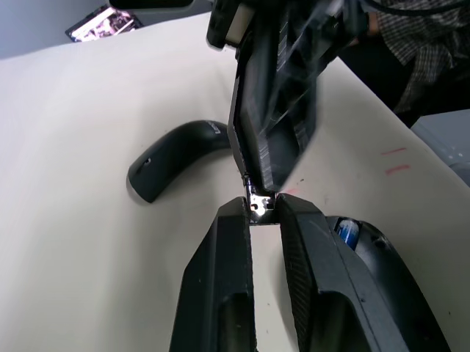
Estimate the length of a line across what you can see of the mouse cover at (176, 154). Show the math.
Real size: about 10.3 cm
Edge pixels: (132, 186), (222, 123)
Apparent size = sqrt((222 - 132)^2 + (186 - 123)^2) = 110 px
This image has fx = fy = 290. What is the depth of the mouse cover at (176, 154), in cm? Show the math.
Distance from the camera = focal length * real size / apparent size = 290 * 10.3 / 110 = 27.2 cm
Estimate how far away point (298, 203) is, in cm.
8.9
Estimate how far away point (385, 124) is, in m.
0.275
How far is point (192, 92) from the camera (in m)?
0.370
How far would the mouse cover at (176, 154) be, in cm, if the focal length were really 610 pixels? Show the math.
Distance from the camera = focal length * real size / apparent size = 610 * 10.3 / 110 = 57.1 cm
